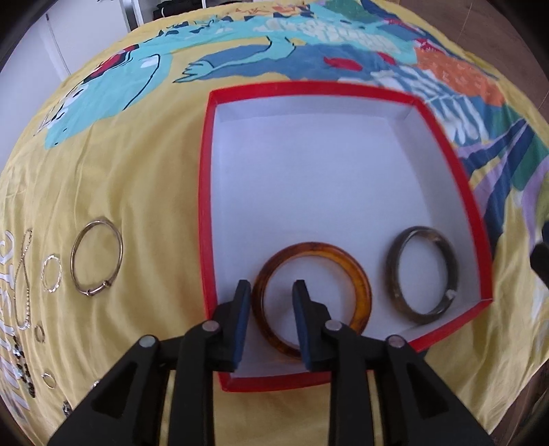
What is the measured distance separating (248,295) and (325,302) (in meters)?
0.050

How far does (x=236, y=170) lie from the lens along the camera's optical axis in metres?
0.153

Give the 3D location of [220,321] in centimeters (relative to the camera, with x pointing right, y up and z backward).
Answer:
(-2.2, -3.8, -8.2)

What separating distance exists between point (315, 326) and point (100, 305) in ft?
0.526

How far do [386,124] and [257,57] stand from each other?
0.676 ft

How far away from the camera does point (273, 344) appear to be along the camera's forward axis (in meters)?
0.111

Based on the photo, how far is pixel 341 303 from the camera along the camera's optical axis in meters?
0.125

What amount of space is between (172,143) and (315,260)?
6.27 inches

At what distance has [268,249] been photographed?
0.135 m

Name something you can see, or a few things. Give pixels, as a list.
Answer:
- thin silver bangle (96,258)
- fine chain (26,282)
- small hoop (51,274)

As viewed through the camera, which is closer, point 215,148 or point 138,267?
point 138,267

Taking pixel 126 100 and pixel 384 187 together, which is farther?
pixel 126 100

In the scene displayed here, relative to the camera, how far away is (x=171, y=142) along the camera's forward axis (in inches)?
6.59

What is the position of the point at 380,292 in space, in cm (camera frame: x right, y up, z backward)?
(7.4, -4.2, -12.5)

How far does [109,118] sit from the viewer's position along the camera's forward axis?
0.191m

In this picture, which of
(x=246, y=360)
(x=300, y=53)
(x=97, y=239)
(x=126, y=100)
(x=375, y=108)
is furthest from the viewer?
(x=300, y=53)

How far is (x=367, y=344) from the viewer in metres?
0.068

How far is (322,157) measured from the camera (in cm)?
16.2
